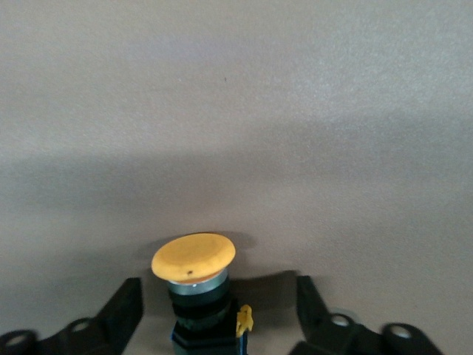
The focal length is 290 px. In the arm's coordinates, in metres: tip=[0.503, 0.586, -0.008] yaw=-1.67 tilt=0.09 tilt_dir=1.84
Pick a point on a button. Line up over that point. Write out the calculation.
Button: at (194, 260)
Spot straight below the gripper: (219, 282)
Offset right in the picture ≈ -0.008 m
Offset up in the picture ≈ 0.026 m
Picture right, in the arm's axes = (cos(yaw), sin(yaw)) = (cos(-1.67), sin(-1.67)) = (-0.099, -0.995)
Picture up, in the arm's axes = (-sin(yaw), cos(yaw)) = (0.995, -0.099)
Move = offset right × picture right + offset up × picture up = -0.008 × (-0.099, -0.995) + 0.026 × (0.995, -0.099) = (0.027, 0.005) m
Goal = tip + move = (0.503, 0.586) + (0.027, 0.005) = (0.530, 0.591) m
Distance to move = √(0.027² + 0.005²) = 0.027 m
Lined up before moving (within 0.02 m)? 0.027 ≥ 0.02, so no
